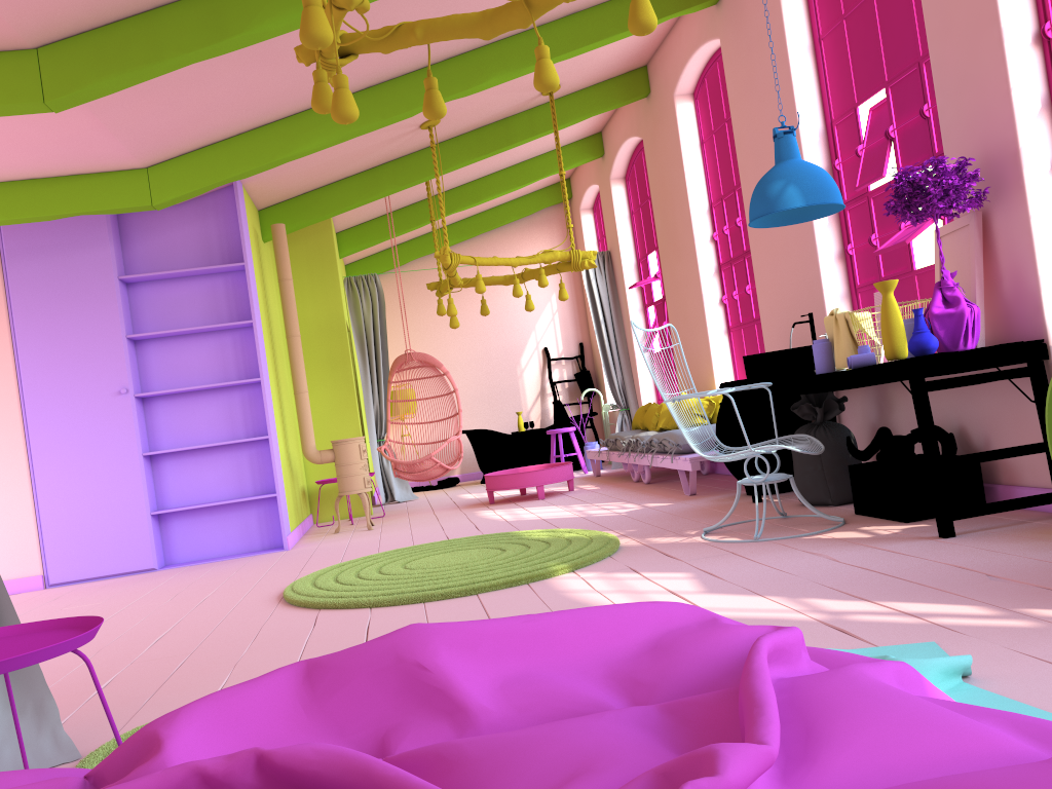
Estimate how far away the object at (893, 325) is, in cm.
440.8
